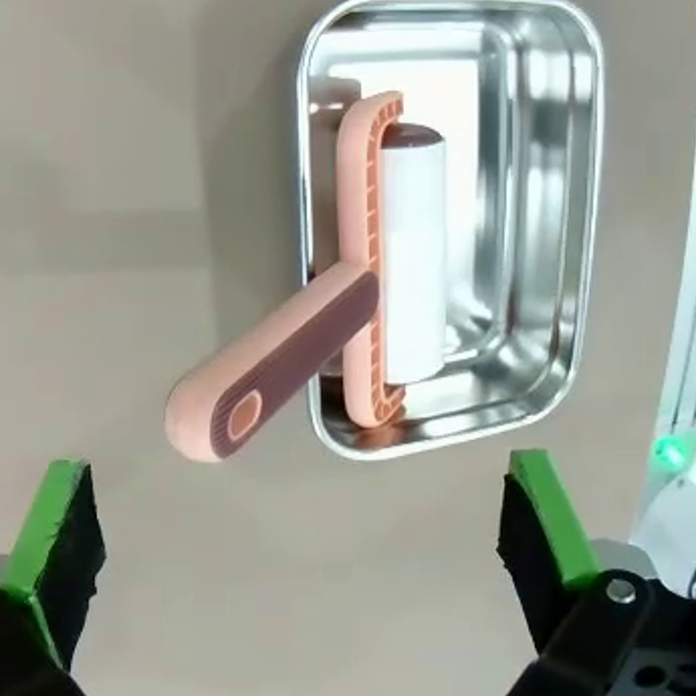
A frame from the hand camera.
| larger camera distance the white roll seen at (414, 168) or the pink handle seen at (224, 400) | white roll |
| the white roll seen at (414, 168) estimated length (mm) | 105 |
